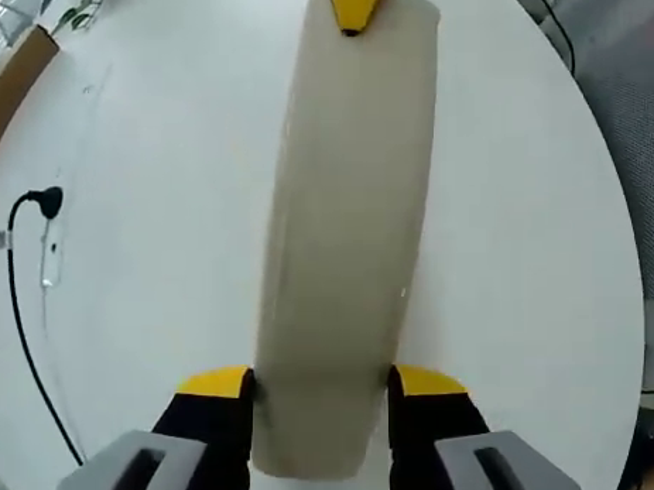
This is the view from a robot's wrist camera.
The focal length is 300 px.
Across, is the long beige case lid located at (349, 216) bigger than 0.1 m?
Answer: No
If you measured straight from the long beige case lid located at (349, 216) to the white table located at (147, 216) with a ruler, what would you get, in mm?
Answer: The distance from the long beige case lid located at (349, 216) to the white table located at (147, 216) is 193 mm.
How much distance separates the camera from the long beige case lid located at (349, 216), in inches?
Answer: The distance from the camera to the long beige case lid located at (349, 216) is 3.9 in.
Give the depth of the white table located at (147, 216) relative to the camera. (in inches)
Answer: The white table located at (147, 216) is at a depth of 8.4 in.
